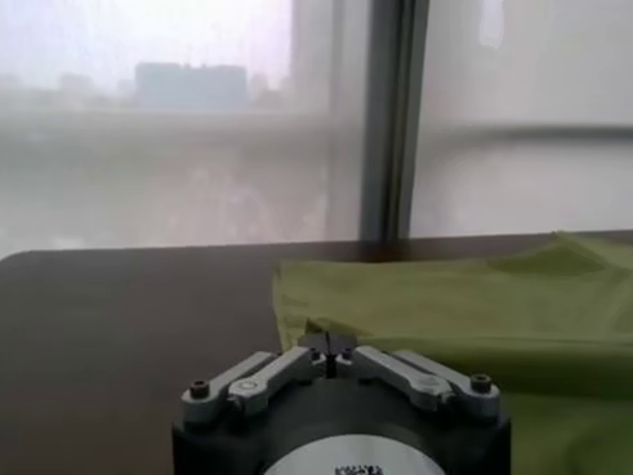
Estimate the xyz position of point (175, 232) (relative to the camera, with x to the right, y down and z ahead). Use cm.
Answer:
(-24.0, -0.8, 72.0)

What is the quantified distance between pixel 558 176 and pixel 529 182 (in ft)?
0.211

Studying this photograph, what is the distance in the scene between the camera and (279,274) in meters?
0.470

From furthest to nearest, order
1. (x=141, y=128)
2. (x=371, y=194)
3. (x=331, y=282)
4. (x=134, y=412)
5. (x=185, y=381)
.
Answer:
(x=371, y=194) > (x=141, y=128) > (x=331, y=282) > (x=185, y=381) > (x=134, y=412)

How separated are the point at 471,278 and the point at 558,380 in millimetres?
181

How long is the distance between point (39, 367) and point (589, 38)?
94.5 cm

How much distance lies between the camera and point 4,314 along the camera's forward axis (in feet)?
1.233

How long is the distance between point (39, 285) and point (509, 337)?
1.489ft

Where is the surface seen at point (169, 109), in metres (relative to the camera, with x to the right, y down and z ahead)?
(-0.231, -0.201, 0.661)

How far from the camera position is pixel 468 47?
72.9 cm

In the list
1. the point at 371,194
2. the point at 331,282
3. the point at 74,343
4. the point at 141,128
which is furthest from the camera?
the point at 371,194

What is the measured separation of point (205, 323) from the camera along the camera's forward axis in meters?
0.371

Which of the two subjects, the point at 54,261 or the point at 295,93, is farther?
the point at 295,93

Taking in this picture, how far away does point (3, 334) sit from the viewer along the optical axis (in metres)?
0.344

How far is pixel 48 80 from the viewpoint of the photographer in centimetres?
61.5

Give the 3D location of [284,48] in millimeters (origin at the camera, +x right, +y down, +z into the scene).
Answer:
(-51, -296, 663)

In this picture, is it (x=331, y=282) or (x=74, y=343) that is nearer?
(x=74, y=343)

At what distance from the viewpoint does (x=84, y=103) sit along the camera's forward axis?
0.635m

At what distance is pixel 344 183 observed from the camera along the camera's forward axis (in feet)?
2.464

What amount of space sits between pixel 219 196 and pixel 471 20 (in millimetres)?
518

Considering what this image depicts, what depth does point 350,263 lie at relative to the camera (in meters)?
0.490

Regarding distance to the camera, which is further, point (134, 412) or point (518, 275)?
point (518, 275)

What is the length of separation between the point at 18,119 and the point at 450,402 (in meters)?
0.722
